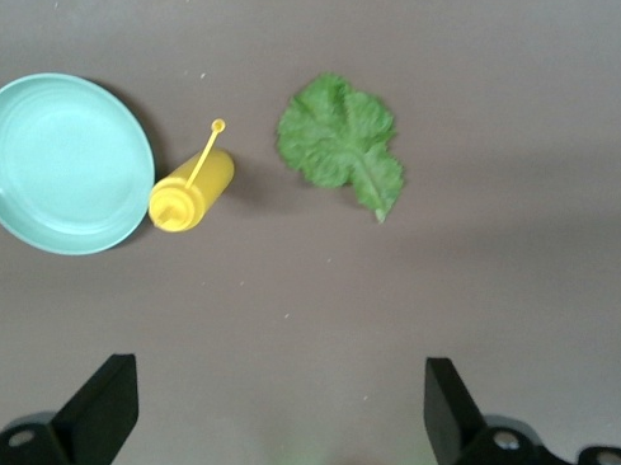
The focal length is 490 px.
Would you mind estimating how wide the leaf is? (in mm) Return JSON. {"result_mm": 139}
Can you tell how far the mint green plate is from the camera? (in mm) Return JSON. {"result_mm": 542}
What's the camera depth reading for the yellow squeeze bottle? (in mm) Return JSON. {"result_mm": 395}
